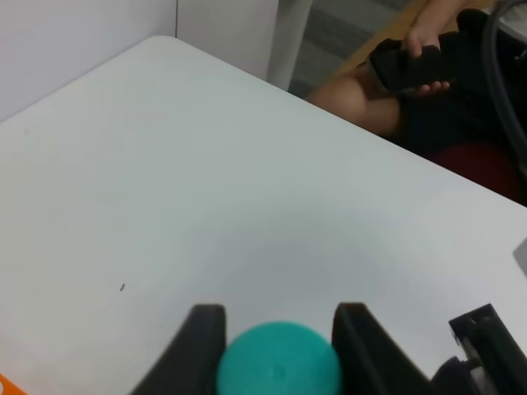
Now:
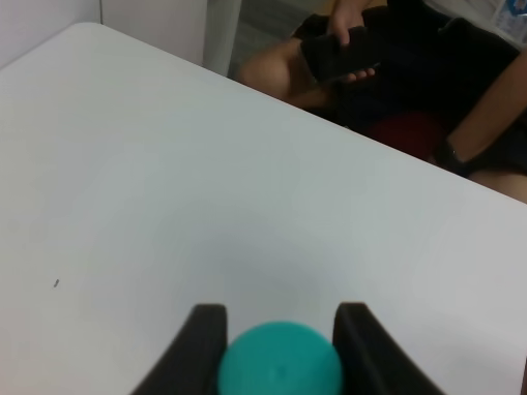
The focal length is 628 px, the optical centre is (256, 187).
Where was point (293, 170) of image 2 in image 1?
[358, 190]
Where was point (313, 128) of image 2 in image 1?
[379, 150]
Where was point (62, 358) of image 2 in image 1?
[125, 361]
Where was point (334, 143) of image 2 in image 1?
[401, 166]
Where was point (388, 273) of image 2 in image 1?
[452, 302]
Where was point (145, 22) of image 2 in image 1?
[215, 37]
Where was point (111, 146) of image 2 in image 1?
[180, 156]
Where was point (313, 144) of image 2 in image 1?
[379, 166]
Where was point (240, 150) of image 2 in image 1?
[305, 168]
